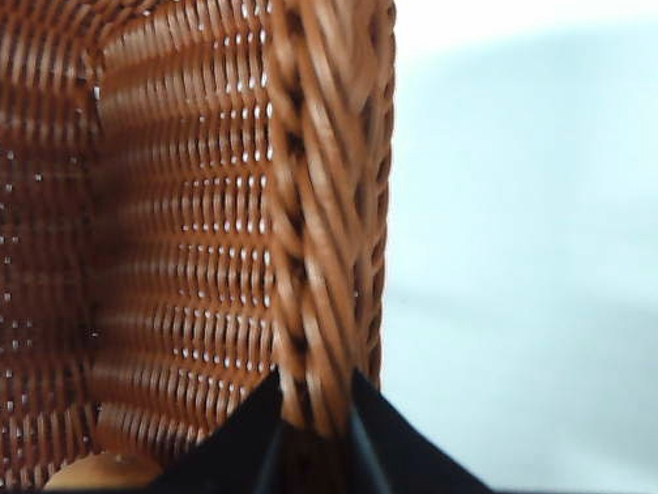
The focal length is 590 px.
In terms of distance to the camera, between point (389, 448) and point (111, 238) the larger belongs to point (111, 238).
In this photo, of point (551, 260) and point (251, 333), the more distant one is point (551, 260).
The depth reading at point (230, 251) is 19.7 centimeters.
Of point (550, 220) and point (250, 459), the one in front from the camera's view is point (250, 459).
